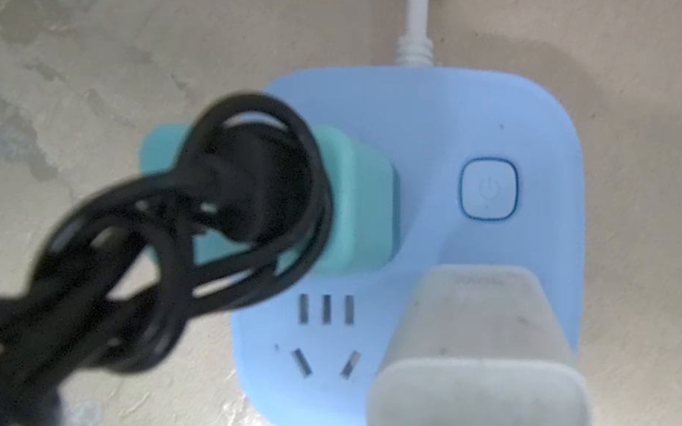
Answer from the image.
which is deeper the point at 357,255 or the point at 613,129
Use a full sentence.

Of the point at 357,255 and the point at 613,129, the camera is farther from the point at 613,129.

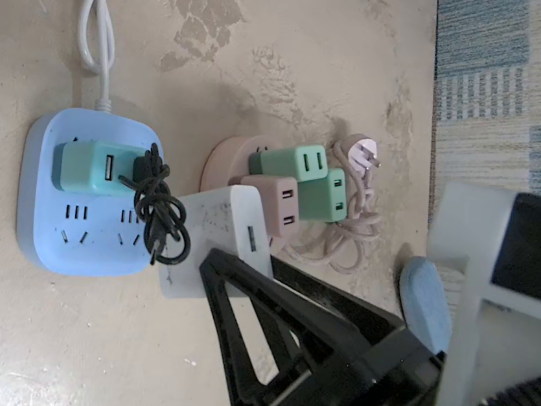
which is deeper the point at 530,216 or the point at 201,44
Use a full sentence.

Of the point at 530,216 and the point at 201,44, the camera is farther from the point at 201,44.

